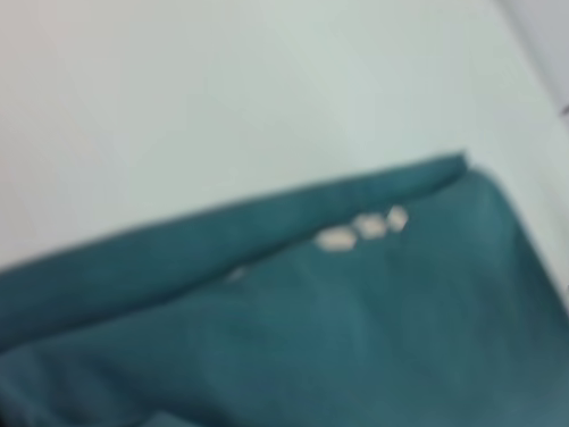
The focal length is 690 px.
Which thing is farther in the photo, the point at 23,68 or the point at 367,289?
the point at 367,289

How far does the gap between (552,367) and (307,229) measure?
0.809 ft

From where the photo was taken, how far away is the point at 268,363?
334 mm

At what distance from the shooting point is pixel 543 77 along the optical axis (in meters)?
0.858

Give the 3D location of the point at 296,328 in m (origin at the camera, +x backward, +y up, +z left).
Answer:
(-0.359, -0.060, -0.006)

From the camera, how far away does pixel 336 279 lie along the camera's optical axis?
404 mm

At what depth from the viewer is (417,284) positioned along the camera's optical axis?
0.462 m

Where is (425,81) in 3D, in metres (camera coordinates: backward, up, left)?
(-0.659, 0.124, -0.132)

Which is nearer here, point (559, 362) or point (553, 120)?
point (559, 362)

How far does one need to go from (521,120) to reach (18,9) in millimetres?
595

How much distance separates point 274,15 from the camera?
1.714 ft

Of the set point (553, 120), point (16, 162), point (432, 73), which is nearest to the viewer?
point (16, 162)

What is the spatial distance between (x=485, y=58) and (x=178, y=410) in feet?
2.098

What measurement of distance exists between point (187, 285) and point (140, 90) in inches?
4.68

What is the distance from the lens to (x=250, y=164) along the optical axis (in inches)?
16.47

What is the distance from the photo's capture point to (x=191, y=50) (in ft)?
1.416

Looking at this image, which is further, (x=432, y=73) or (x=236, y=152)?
(x=432, y=73)

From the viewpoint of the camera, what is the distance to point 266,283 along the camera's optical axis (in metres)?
0.362

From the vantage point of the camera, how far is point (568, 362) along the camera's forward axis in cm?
55.6

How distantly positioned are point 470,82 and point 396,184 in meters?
0.277

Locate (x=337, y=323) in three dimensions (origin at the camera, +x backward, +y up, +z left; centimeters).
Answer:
(-38.4, -6.1, -3.0)

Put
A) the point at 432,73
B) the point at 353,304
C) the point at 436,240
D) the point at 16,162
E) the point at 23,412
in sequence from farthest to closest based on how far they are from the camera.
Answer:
the point at 432,73, the point at 436,240, the point at 353,304, the point at 16,162, the point at 23,412

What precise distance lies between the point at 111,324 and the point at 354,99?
12.59 inches
